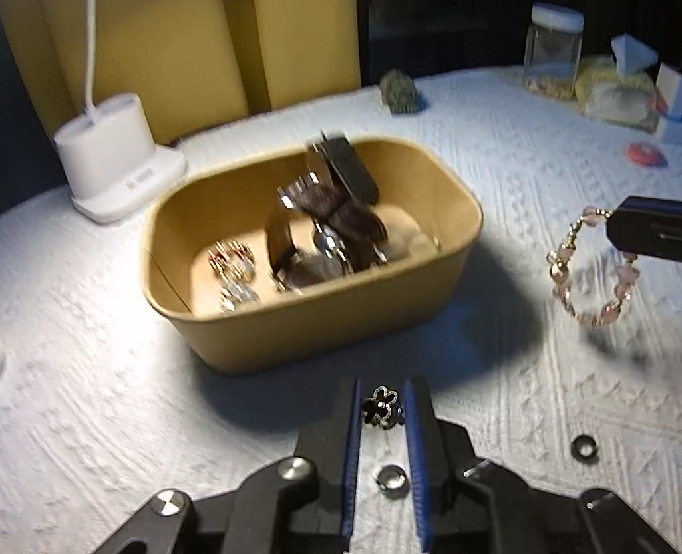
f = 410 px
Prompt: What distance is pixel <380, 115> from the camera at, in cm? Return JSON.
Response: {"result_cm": 39.6}

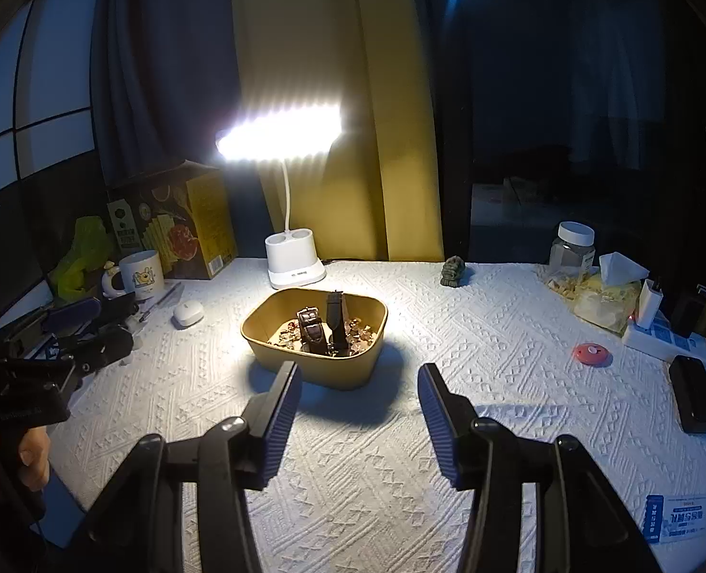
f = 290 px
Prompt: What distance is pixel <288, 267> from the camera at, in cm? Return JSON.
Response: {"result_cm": 54.0}

